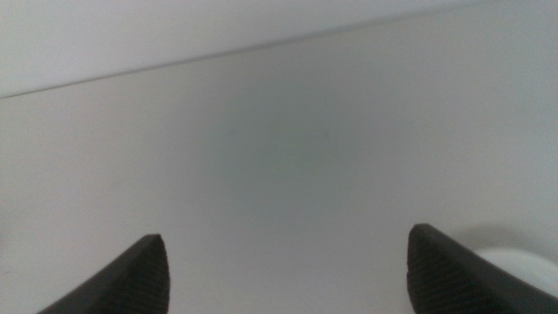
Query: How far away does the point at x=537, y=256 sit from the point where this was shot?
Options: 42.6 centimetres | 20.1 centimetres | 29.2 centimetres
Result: 42.6 centimetres
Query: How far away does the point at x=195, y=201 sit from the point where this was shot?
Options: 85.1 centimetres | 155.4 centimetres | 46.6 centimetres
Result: 46.6 centimetres
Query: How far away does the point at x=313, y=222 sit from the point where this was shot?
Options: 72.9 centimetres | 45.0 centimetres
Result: 45.0 centimetres
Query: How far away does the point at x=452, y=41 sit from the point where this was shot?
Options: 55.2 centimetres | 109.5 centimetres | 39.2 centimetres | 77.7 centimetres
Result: 55.2 centimetres
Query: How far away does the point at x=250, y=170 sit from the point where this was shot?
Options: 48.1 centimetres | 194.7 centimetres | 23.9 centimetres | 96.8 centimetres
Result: 48.1 centimetres
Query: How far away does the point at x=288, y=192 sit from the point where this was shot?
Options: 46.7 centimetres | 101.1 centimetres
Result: 46.7 centimetres
